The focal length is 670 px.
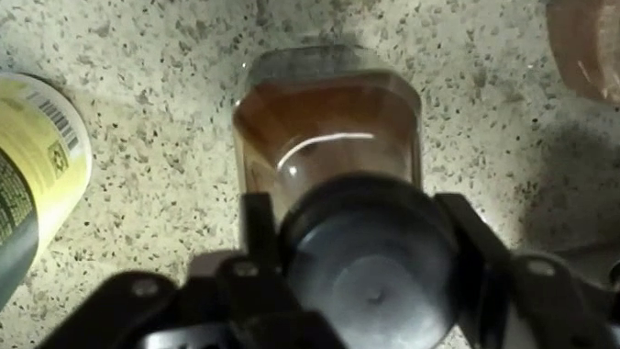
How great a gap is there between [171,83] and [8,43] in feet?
0.275

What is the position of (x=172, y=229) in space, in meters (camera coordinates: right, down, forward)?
(-0.075, 0.030, 0.361)

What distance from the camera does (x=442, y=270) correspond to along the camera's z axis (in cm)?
14.6

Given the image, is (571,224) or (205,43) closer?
(205,43)

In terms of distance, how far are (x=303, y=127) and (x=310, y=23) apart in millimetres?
161

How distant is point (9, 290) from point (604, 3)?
0.260 meters

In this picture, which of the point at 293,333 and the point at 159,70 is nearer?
the point at 293,333

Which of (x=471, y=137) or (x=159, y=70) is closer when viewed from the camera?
(x=159, y=70)

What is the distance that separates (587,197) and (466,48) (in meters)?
0.108

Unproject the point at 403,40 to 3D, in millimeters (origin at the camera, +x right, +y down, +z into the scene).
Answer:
(46, -67, 344)

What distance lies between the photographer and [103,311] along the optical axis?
10.8 centimetres

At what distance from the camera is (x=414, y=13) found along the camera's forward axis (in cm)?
34.0

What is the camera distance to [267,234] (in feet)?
0.472

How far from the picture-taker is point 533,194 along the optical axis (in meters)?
0.376

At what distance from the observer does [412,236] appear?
144 mm

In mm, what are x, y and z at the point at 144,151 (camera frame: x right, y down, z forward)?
(-87, -12, 347)

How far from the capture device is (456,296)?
0.149 metres

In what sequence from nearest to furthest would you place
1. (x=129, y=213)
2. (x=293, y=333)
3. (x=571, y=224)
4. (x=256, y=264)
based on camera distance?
1. (x=293, y=333)
2. (x=256, y=264)
3. (x=129, y=213)
4. (x=571, y=224)

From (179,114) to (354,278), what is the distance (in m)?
0.220

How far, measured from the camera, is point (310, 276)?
142 mm

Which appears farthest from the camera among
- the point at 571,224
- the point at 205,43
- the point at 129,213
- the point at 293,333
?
the point at 571,224

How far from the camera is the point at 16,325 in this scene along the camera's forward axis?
369mm

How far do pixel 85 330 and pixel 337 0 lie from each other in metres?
0.260
